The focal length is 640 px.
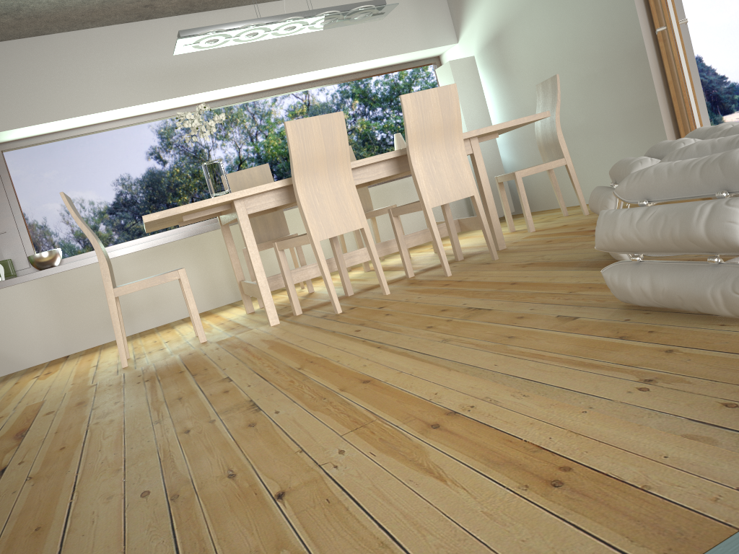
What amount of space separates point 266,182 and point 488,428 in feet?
12.8

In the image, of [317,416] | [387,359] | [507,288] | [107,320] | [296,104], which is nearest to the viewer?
[317,416]

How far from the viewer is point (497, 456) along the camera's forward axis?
3.88 ft

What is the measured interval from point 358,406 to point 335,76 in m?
5.09

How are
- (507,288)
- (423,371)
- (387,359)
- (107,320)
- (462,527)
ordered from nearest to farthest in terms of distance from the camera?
1. (462,527)
2. (423,371)
3. (387,359)
4. (507,288)
5. (107,320)

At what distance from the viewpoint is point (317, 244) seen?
3322mm

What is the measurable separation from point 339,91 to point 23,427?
4504mm

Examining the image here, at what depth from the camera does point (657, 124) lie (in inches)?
177

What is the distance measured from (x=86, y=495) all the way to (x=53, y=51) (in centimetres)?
443

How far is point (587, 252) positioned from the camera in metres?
3.06

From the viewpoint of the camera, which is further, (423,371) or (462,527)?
(423,371)

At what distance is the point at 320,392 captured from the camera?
1949mm

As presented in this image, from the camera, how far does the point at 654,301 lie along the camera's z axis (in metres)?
1.74

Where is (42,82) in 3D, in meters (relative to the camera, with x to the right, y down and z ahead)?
(-2.55, -1.37, 4.98)

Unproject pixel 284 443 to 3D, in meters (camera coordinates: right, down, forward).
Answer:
(-0.21, 0.46, 1.58)

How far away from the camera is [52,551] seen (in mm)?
1323

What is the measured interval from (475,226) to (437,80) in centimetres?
302

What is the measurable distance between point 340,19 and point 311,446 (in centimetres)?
343

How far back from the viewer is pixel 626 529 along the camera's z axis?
859 millimetres

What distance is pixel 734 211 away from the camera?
1.42 m

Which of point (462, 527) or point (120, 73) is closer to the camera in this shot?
point (462, 527)

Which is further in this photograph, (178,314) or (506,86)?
(506,86)

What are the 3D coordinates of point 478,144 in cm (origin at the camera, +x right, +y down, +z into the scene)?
(67, -70, 396)
